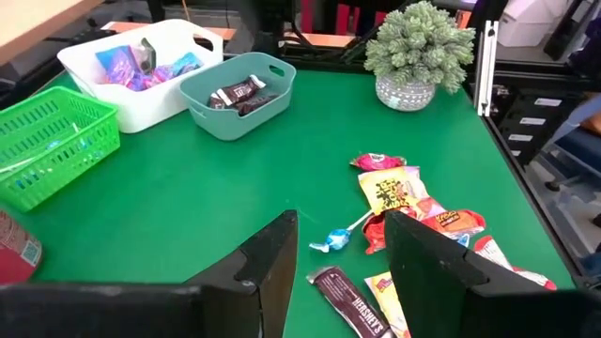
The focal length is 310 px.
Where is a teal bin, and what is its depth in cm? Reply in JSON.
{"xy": [220, 121], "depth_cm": 38.3}
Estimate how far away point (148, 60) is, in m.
0.482
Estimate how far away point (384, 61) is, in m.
0.430
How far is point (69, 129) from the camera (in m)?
0.412
